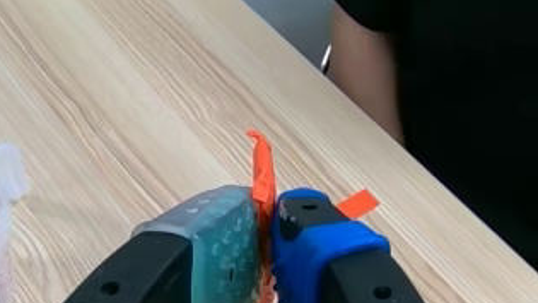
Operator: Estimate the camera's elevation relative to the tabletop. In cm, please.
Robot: Approx. 43.0 centimetres.
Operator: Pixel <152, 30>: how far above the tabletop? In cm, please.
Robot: Approx. 0.0 centimetres.
